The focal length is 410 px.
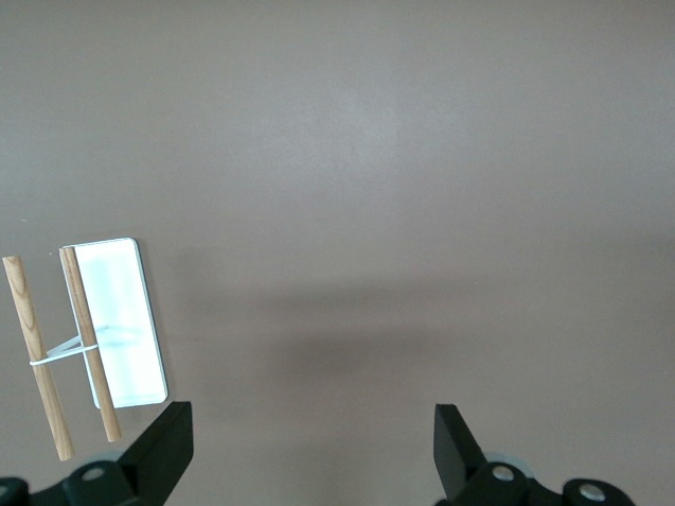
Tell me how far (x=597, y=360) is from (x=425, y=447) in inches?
10.61

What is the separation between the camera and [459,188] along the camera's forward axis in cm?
53.6

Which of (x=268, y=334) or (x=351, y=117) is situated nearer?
(x=351, y=117)

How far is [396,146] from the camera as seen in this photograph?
532 millimetres

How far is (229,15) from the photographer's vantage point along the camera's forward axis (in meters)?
0.518

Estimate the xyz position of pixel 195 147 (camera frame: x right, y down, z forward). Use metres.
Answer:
(-0.187, -0.138, 0.543)

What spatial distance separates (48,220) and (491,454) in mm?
707

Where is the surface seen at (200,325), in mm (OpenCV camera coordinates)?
(-192, 101, 577)

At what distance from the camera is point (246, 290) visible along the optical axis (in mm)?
567

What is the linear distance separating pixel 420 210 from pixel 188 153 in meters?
0.316

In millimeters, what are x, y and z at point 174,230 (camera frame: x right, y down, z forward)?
(-222, -30, 559)

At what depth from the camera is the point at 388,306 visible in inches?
22.11

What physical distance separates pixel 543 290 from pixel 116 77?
0.630 meters

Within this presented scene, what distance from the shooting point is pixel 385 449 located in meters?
0.592

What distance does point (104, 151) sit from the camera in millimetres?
548

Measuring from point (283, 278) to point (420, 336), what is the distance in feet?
0.672

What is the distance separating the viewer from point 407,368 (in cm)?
57.3

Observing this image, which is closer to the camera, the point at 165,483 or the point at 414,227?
the point at 165,483

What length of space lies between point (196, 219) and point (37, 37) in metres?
0.303

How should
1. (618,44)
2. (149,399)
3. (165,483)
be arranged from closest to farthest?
(165,483) < (618,44) < (149,399)

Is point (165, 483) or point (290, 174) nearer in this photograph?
point (165, 483)

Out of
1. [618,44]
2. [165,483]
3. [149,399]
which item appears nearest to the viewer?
[165,483]

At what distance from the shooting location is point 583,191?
0.530m
